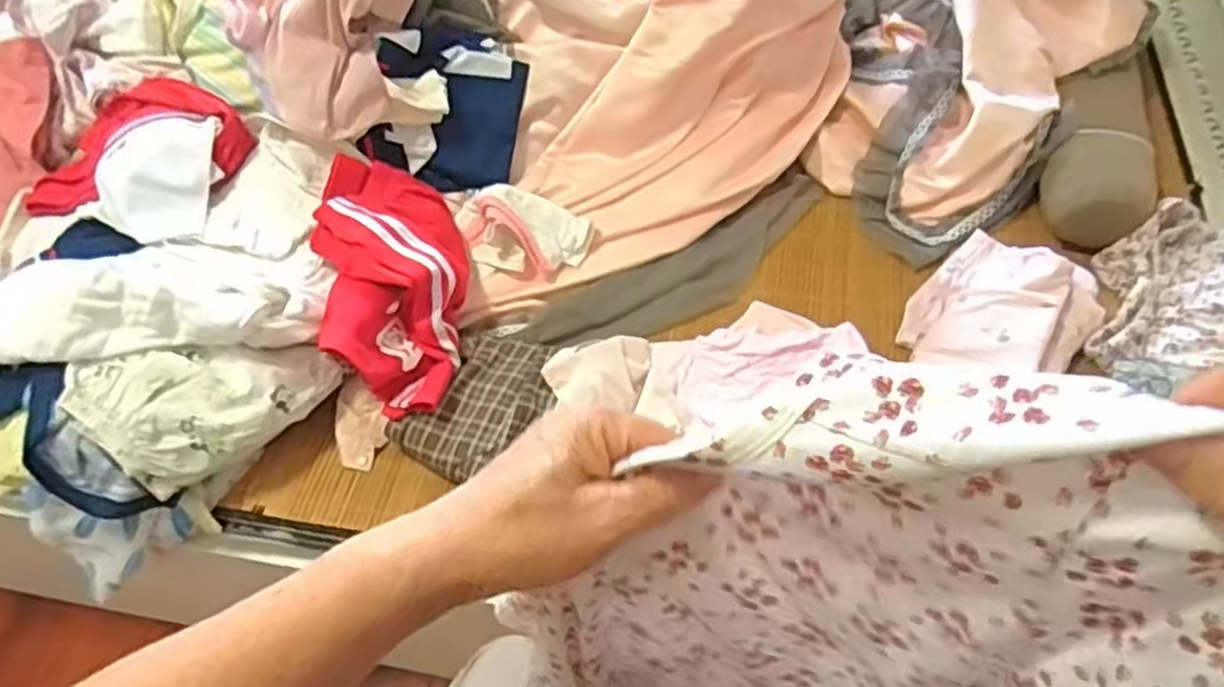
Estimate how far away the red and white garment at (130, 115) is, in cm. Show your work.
Edges: (36, 182), (255, 148)
Physical size ~ 23.4 cm
Size in pixels = sqrt((255 - 36)**2 + (182 - 148)**2) = 222 px
Focal length ~ 820 px
Distance from the camera = focal length * physical size / size in pixels = 820 * 23.4 / 222 = 86.4 cm
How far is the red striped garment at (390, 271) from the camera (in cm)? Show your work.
Edges: (417, 179), (388, 418)
Physical size ~ 25.2 cm
Size in pixels = sqrt((417 - 388)**2 + (418 - 179)**2) = 241 px
Distance from the camera = focal length * physical size / size in pixels = 820 * 25.2 / 241 = 85.7 cm
